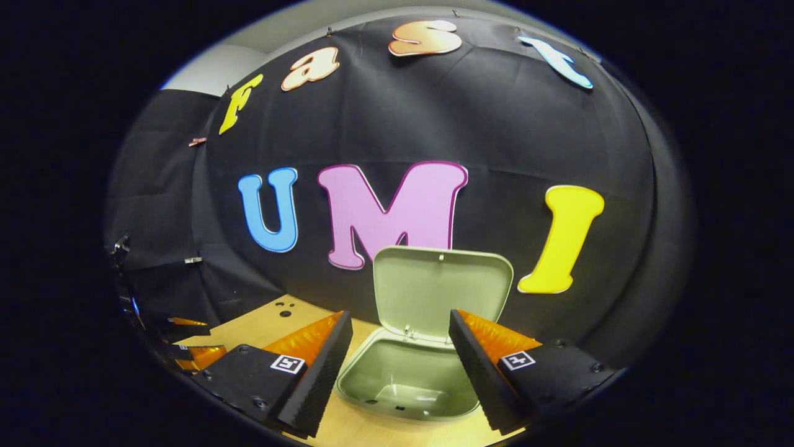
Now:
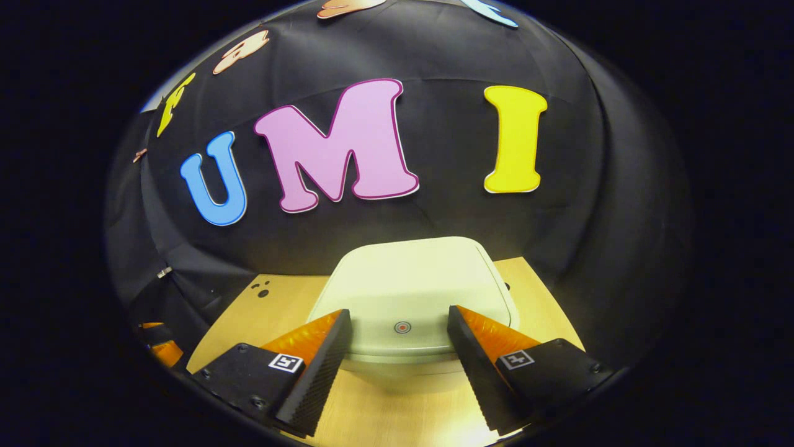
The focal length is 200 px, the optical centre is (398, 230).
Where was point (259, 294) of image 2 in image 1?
[281, 313]
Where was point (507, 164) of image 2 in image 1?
[545, 269]
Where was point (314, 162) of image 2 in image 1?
[368, 232]
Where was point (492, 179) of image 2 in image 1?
[527, 280]
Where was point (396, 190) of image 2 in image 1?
hidden
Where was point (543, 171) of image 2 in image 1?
[578, 272]
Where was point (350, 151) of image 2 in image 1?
[403, 233]
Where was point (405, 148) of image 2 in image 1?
[456, 243]
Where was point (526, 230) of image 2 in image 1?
[545, 322]
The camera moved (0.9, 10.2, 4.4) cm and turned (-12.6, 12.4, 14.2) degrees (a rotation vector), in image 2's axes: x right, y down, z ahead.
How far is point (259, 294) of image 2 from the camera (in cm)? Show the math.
Same point in image 1: (281, 313)
Lens distortion: too large to triangulate
Estimated depth ≈ 60.9 cm
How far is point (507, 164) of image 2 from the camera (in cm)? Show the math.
Same point in image 1: (545, 269)
Lens distortion: too large to triangulate
Estimated depth ≈ 37.1 cm
